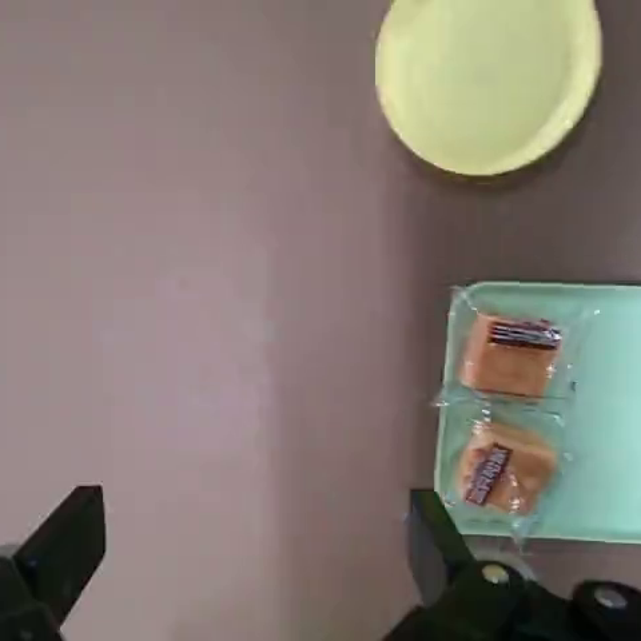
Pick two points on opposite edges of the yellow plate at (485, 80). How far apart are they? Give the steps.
True size ≈ 18.4 cm
Edges: (377, 88), (593, 88)
Apparent size = 593 − 377 = 216 px
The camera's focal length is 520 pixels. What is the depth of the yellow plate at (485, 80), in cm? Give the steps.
Depth = focal length × true size ÷ apparent size = 520 × 18.4 ÷ 216 = 44.3 cm
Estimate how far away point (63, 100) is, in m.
0.488
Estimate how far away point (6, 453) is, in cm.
56.8
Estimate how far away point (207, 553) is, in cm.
57.2
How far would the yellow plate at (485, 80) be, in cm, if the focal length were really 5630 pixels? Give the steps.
Depth = focal length × true size ÷ apparent size = 5630 × 18.4 ÷ 216 = 479.6 cm
